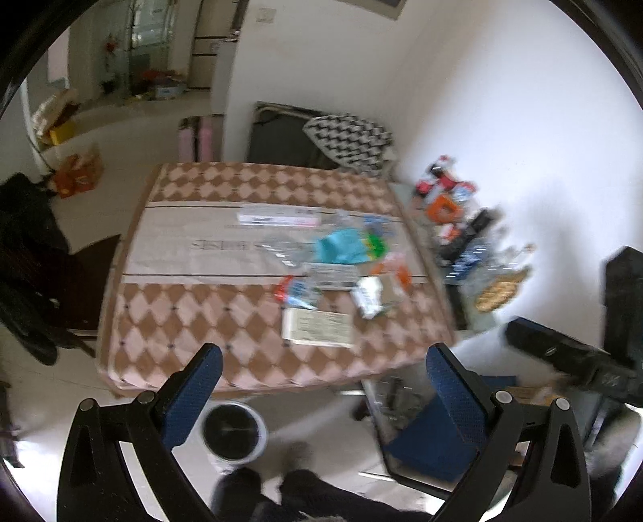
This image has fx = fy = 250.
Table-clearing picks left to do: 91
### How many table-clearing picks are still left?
There are 91 picks left.

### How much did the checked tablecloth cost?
I can't tell its price from a photo.

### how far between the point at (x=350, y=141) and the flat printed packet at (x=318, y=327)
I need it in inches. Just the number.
42.8

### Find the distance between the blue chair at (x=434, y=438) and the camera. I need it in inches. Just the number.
22.6

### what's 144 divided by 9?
16

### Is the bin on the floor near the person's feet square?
No, it's round.

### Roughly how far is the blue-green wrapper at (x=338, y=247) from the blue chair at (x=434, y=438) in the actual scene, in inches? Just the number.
25.3

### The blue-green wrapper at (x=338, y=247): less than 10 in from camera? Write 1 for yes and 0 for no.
0

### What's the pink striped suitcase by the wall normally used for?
It's for carrying clothes and belongings when travelling.

